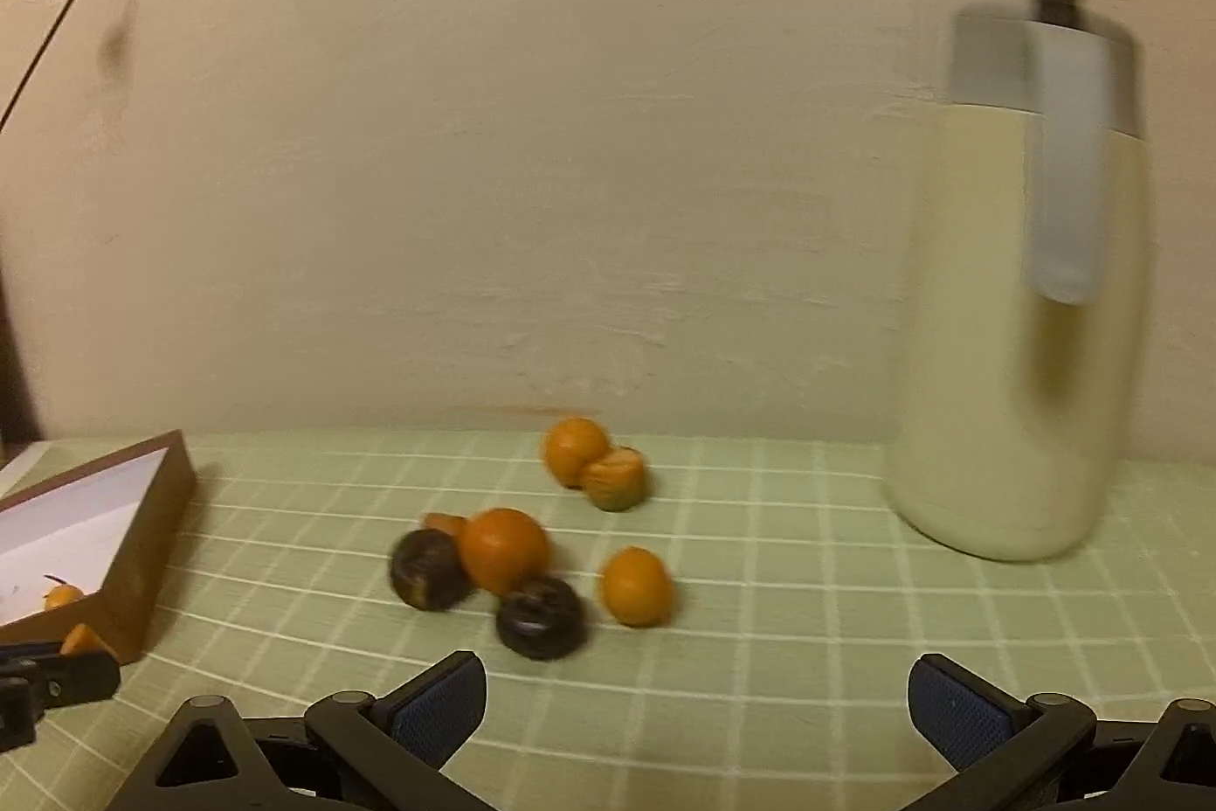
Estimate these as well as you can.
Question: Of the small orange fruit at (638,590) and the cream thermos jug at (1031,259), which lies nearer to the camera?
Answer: It looks like the cream thermos jug is nearer.

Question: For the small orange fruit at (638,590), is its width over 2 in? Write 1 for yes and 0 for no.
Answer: 0

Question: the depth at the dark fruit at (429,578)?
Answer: Estimated at 0.276 m.

